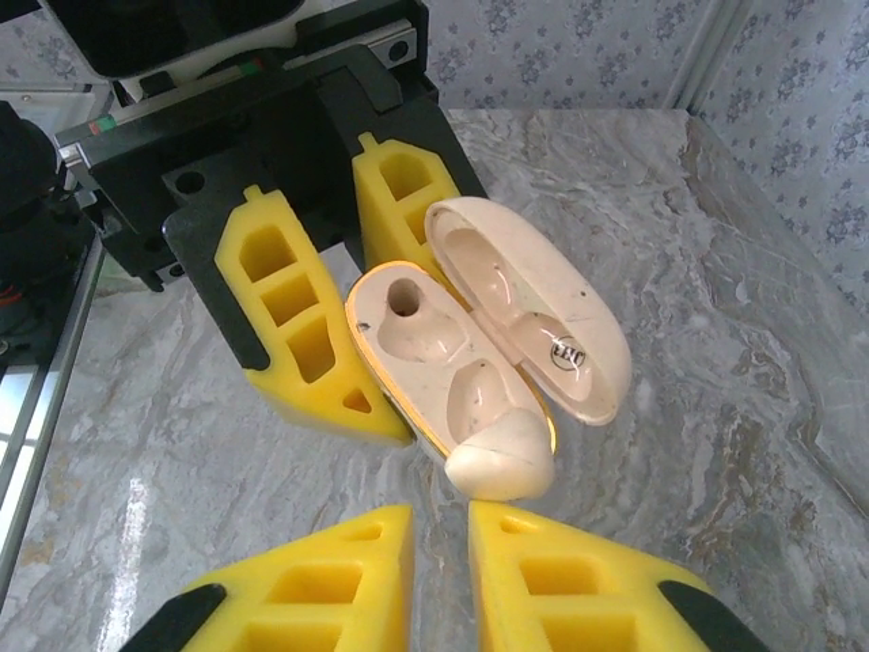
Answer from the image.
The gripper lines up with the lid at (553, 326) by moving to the right.
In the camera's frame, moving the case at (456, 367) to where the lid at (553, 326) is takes 1.8 centimetres to the right, 0.8 centimetres up and 0.4 centimetres back.
